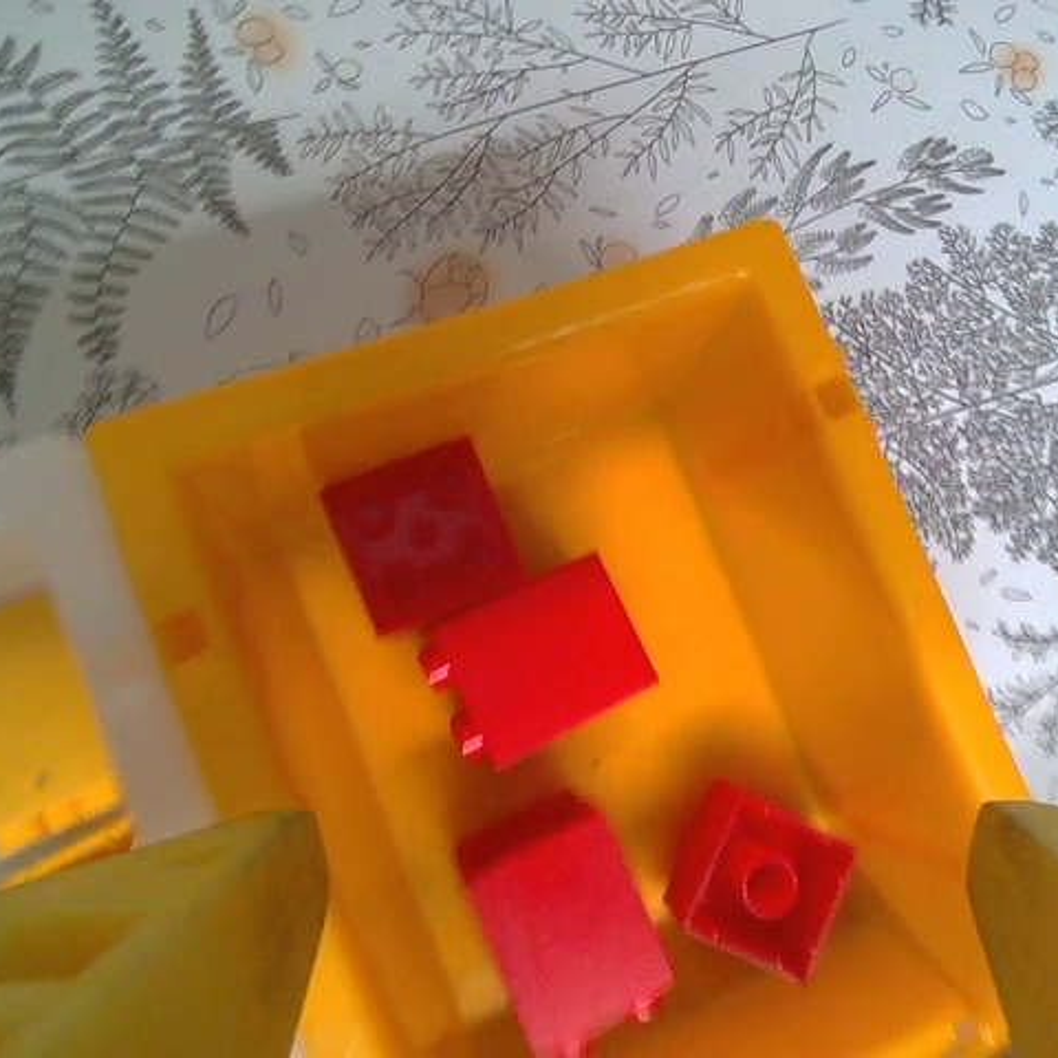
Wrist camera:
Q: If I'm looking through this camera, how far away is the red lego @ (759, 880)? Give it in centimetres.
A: approx. 19.1 centimetres
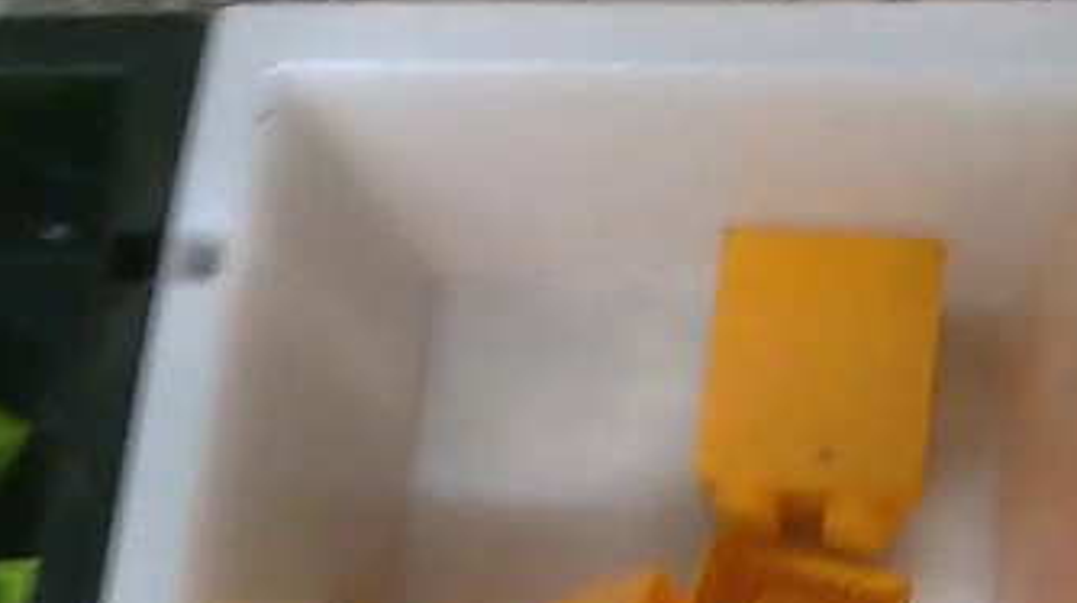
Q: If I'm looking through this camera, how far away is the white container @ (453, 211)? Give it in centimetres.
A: approx. 19.6 centimetres
